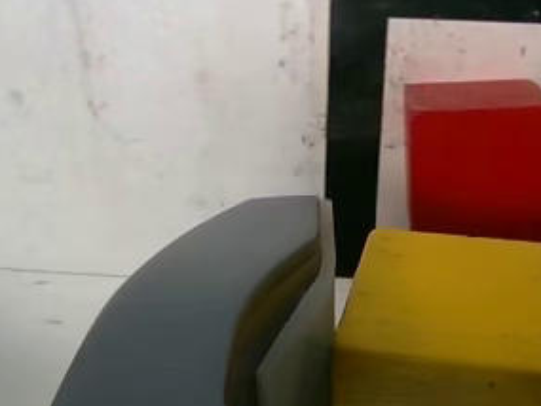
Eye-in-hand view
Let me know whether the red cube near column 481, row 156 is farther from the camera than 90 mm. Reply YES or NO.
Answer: YES.
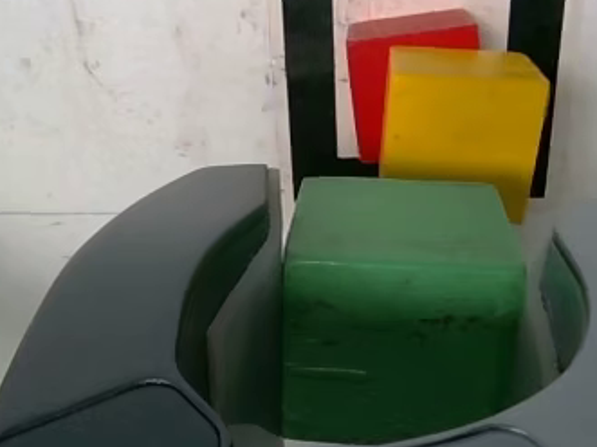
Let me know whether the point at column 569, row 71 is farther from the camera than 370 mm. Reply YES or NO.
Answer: NO.
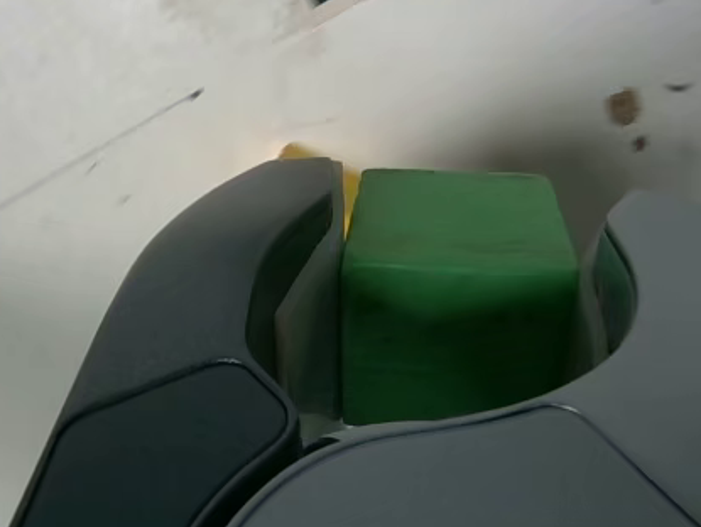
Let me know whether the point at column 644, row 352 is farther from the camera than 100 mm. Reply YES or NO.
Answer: NO.
